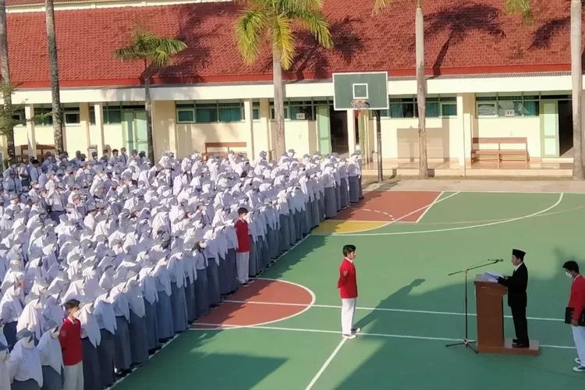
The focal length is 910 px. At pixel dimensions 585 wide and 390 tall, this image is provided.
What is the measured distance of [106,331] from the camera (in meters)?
13.2

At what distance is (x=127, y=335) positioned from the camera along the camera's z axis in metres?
13.7

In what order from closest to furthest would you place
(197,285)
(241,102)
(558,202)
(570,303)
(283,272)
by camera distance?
1. (570,303)
2. (197,285)
3. (283,272)
4. (558,202)
5. (241,102)

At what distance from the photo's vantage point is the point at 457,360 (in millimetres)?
13742

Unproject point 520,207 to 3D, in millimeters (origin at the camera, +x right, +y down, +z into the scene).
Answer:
(6370, 359, 25516)

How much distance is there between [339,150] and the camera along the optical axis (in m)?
38.6

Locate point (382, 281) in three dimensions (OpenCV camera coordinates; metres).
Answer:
(1.81, 1.75, 18.38)

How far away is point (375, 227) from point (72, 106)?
64.3 feet

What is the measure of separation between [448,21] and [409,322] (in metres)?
21.9

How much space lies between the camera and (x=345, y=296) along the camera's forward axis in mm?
14758

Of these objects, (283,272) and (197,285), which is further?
(283,272)

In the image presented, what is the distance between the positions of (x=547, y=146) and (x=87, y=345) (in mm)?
24827

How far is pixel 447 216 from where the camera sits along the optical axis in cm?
2480

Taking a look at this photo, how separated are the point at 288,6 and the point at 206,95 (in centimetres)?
663

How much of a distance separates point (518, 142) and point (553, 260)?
598 inches

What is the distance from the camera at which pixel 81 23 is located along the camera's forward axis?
133ft

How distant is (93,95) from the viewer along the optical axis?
36.4m

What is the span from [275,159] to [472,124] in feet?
25.4

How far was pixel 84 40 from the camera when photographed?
39.6 m

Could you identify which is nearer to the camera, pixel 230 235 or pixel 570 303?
pixel 570 303

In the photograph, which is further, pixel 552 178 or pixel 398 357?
pixel 552 178

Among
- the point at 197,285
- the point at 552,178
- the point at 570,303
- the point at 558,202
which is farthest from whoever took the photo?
the point at 552,178

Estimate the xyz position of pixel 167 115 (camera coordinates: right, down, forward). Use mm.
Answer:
(-5227, -3306, 38156)
